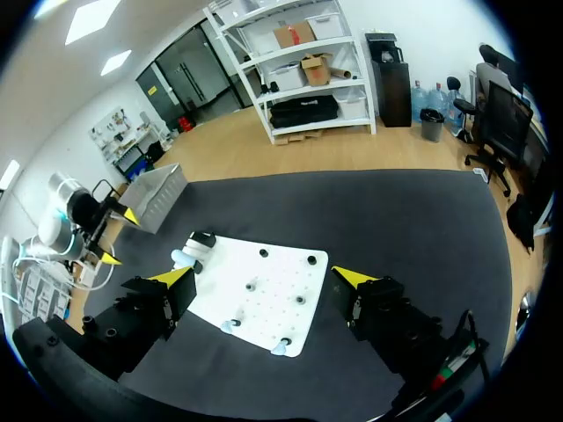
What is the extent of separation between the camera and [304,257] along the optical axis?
0.888 ft

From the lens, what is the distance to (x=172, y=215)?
49.6cm

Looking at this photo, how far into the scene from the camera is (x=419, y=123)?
1.39 metres

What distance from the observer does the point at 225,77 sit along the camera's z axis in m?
3.05

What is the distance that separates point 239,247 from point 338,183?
224 mm

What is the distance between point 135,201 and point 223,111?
3.78 meters

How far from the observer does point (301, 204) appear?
349 millimetres

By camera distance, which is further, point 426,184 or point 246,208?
point 246,208

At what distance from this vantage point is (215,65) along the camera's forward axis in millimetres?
2827

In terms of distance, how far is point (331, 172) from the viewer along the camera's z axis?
0.37 meters

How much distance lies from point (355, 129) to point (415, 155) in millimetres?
718

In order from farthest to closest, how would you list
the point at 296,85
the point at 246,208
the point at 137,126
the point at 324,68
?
the point at 137,126, the point at 296,85, the point at 324,68, the point at 246,208

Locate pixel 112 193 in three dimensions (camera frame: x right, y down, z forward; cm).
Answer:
(-291.8, -21.2, 253.3)

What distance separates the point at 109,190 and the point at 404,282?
3.93m

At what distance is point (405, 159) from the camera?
3.959 feet

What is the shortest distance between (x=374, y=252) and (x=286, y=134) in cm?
200.3

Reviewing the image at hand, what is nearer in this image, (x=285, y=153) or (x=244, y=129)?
(x=285, y=153)

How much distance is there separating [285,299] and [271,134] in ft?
6.57

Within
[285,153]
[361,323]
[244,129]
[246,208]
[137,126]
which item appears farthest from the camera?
[137,126]

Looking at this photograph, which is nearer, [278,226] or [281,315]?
[281,315]

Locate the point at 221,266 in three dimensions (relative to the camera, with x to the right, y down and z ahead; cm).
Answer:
(-8.7, 11.0, 31.3)

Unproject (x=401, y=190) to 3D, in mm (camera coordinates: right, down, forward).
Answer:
(240, -27, 278)

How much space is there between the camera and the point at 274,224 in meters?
0.34
